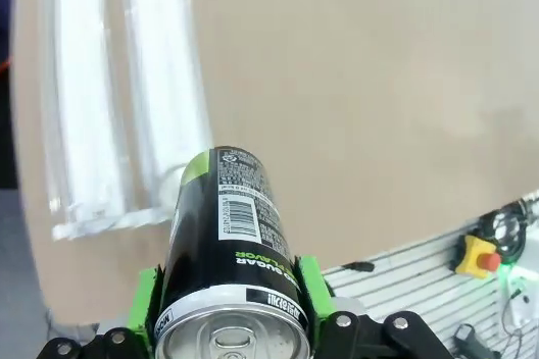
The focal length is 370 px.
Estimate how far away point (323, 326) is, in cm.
10.1
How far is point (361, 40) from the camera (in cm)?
52.1
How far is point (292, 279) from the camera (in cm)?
11.8
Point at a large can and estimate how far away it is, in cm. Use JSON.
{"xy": [231, 339], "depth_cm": 10.3}
